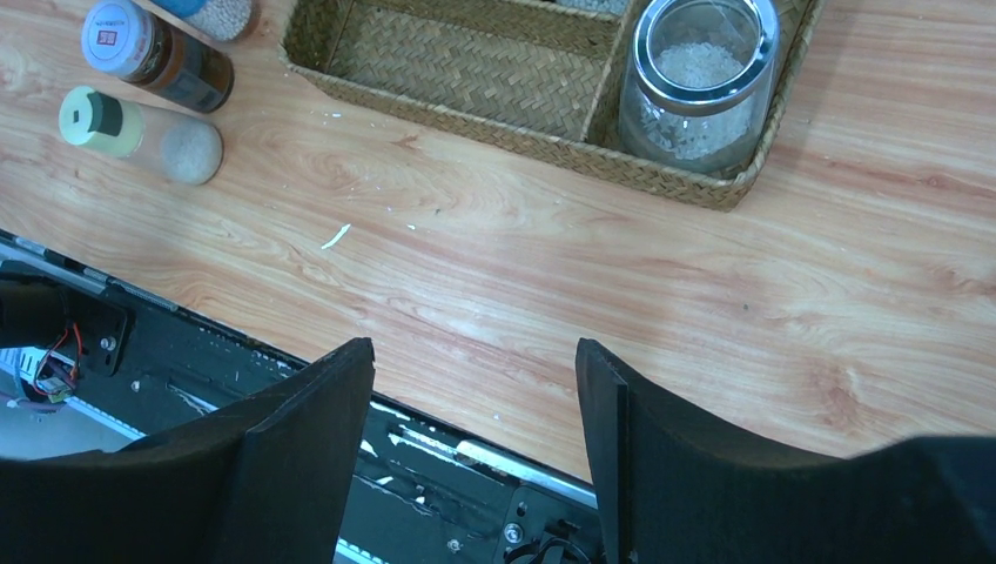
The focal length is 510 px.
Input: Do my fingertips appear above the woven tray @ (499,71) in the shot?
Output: No.
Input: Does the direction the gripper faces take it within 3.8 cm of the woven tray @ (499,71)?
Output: No.
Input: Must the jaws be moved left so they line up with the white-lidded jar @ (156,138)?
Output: Yes.
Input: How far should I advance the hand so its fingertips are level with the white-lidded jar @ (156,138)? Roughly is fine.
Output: 28 cm.
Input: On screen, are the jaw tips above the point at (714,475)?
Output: Yes.
